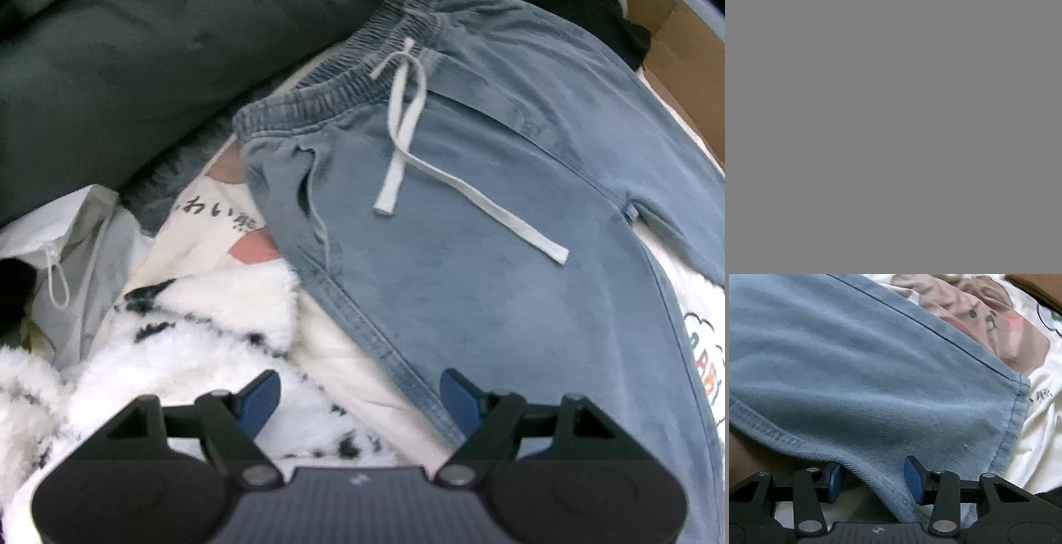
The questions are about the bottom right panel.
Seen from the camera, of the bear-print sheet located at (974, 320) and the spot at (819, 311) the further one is the bear-print sheet located at (974, 320).
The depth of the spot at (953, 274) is 260 mm.
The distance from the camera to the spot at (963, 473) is 168 mm.
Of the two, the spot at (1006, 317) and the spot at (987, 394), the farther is the spot at (1006, 317).
